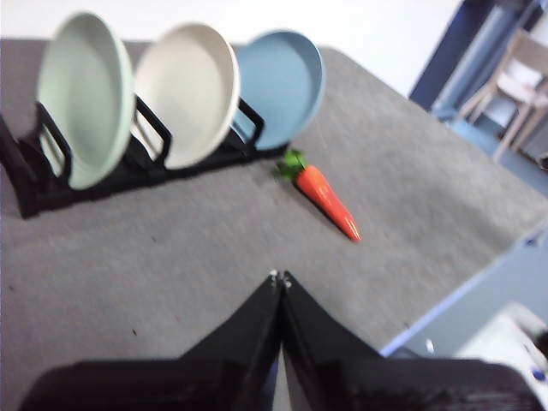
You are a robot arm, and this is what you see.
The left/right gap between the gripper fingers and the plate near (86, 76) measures 0.228 meters to the left.
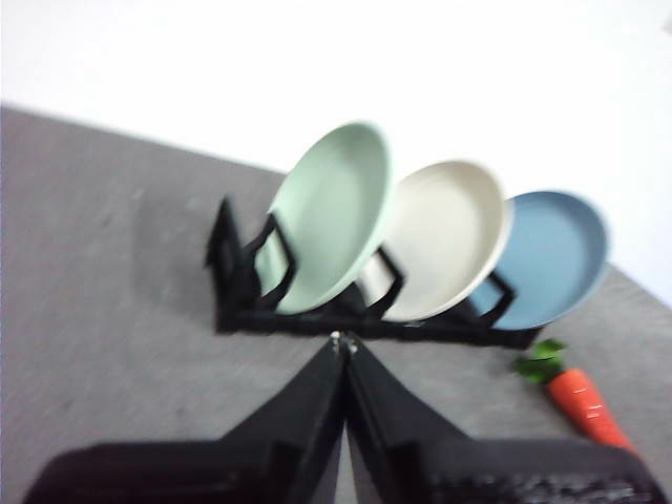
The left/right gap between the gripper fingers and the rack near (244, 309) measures 0.093 meters to the left.
